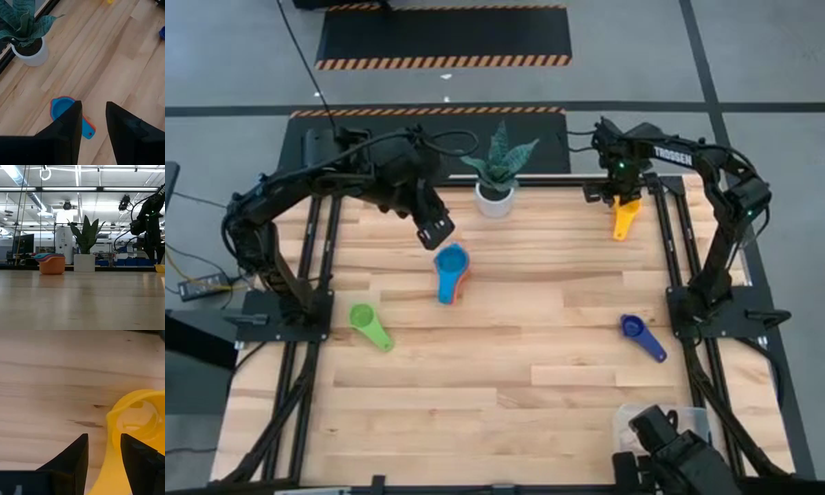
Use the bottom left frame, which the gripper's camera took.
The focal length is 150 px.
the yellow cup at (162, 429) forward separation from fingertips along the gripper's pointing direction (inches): 1.3
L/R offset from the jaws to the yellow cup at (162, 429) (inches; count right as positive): 2.2
